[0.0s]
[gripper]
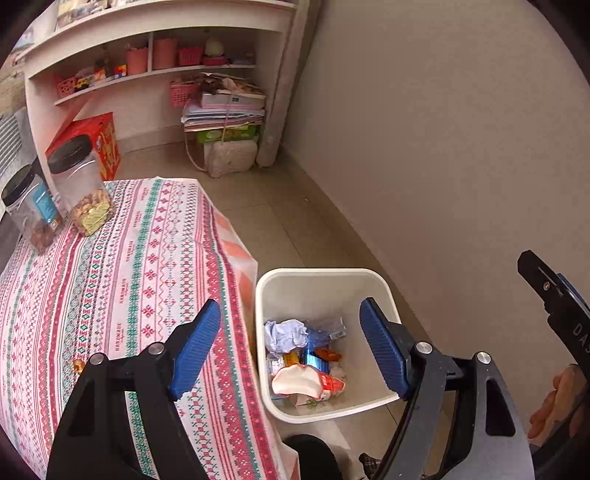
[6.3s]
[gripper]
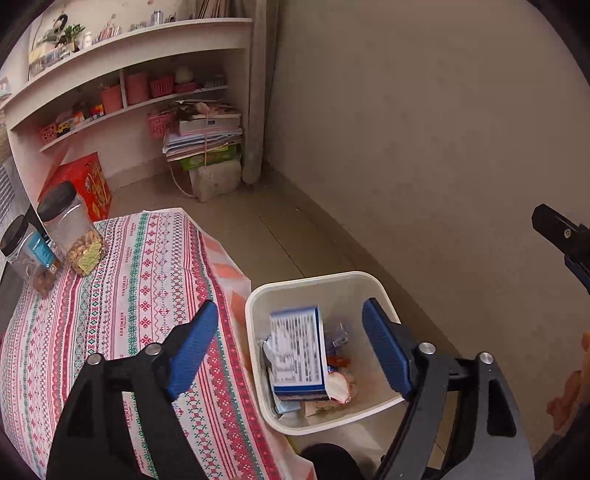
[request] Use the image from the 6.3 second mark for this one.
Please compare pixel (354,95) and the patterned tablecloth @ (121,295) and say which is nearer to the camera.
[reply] the patterned tablecloth @ (121,295)
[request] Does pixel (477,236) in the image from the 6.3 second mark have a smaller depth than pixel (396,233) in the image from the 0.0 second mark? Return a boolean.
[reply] true
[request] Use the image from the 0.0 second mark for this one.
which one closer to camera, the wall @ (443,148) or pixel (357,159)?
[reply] the wall @ (443,148)
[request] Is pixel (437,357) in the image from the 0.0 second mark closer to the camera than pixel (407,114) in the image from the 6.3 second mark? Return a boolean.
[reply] true
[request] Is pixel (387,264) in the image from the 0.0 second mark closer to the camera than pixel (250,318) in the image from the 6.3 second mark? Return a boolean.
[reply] false
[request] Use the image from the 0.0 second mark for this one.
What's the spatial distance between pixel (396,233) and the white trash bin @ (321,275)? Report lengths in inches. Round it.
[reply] roughly 13 inches
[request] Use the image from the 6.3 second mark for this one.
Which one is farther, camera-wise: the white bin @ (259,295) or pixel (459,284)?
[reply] pixel (459,284)
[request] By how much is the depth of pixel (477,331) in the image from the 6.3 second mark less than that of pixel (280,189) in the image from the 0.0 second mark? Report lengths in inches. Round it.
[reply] 21 inches
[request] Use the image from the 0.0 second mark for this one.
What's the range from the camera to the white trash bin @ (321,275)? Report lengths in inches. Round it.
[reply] roughly 14 inches
